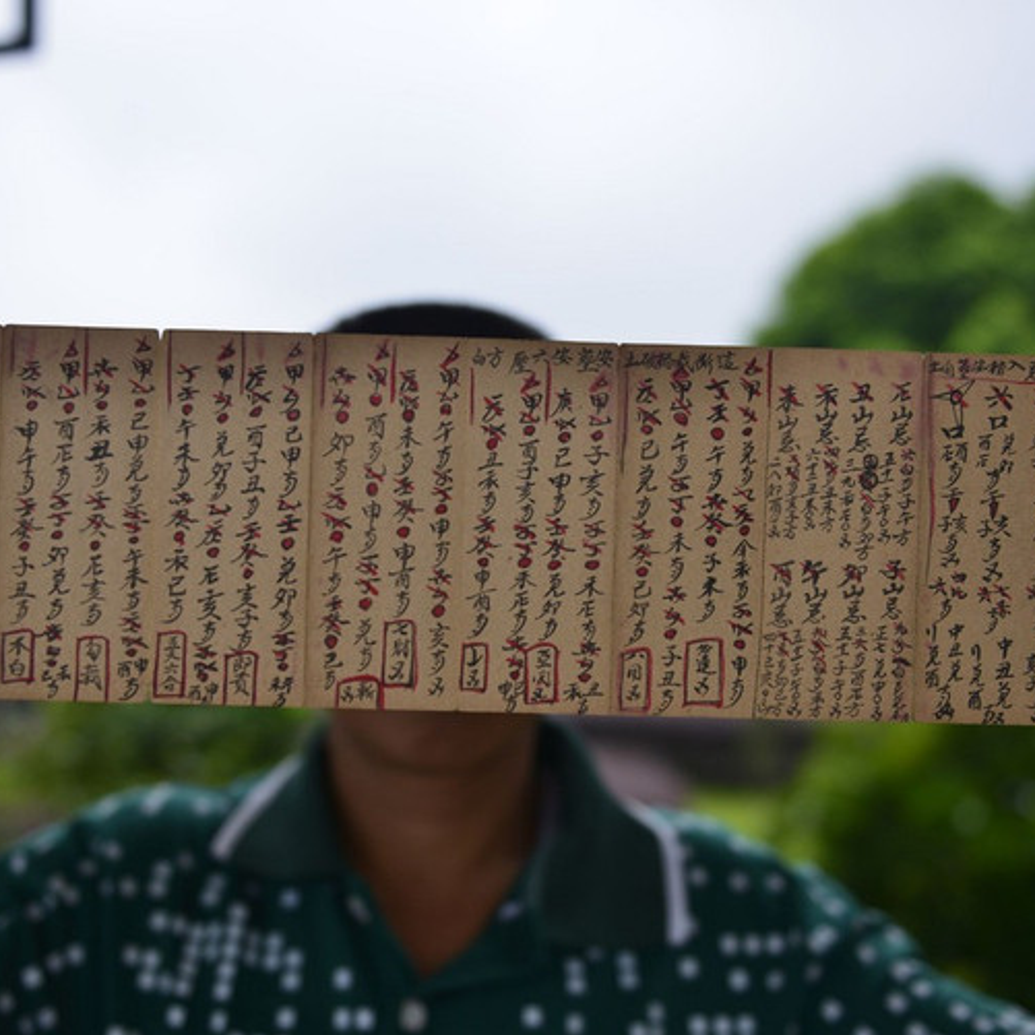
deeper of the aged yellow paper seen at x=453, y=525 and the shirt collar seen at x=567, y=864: shirt collar
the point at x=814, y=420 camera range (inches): 18.6
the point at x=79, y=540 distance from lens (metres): 0.463
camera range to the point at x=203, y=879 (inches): 24.9
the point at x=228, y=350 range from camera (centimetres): 46.9
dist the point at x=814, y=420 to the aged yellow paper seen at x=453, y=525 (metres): 0.117
